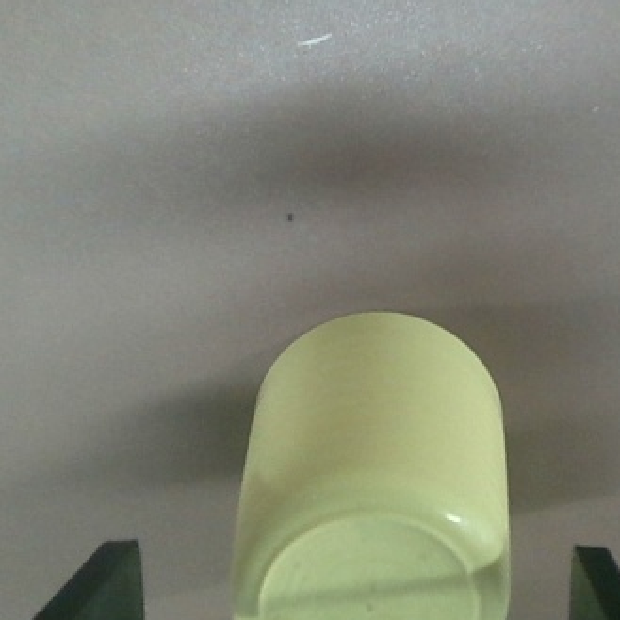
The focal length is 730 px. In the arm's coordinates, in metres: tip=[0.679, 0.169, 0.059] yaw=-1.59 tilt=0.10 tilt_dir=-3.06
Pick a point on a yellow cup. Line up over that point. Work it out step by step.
Yellow cup: at (372, 528)
Spot straight below the gripper: (363, 562)
Offset right in the picture ≈ 0.003 m
Offset up in the picture ≈ 0.022 m
Picture right, in the arm's axes = (cos(yaw), sin(yaw)) = (cos(-1.59), sin(-1.59)) = (-0.019, -1.000)
Picture up, in the arm's axes = (-sin(yaw), cos(yaw)) = (1.000, -0.019)
Move = offset right × picture right + offset up × picture up = 0.003 × (-0.019, -1.000) + 0.022 × (1.000, -0.019) = (0.022, -0.003) m
Target = tip + move = (0.679, 0.169) + (0.022, -0.003) = (0.701, 0.166) m
Length of the move = √(0.022² + (-0.003)²) = 0.022 m
Lined up to begin with (within 0.02 m)? 0.022 ≥ 0.02, so no
